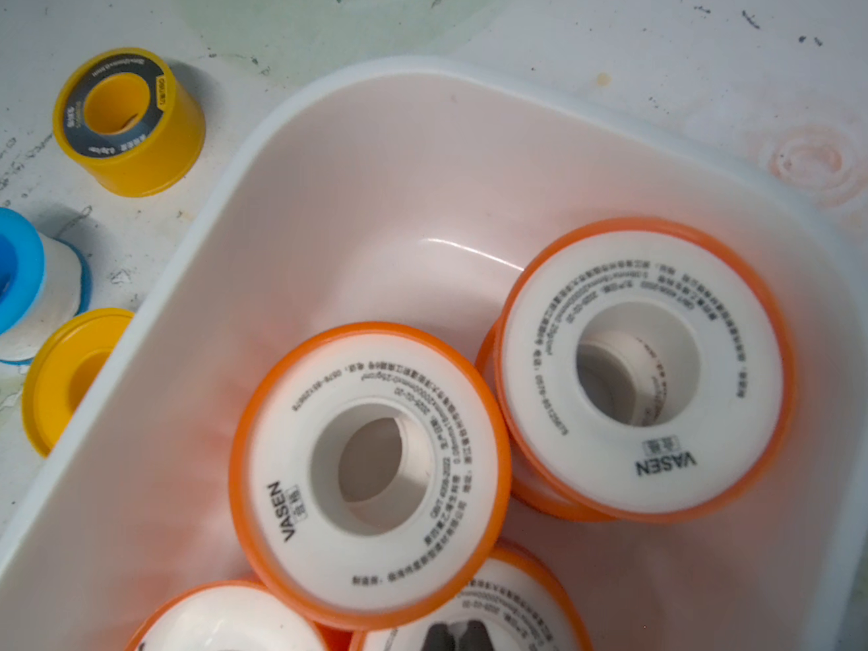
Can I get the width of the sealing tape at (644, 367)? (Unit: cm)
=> 7.1 cm.
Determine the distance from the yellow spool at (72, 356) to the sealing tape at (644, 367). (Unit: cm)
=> 20.2 cm.
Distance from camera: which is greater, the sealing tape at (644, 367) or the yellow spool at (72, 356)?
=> The yellow spool.
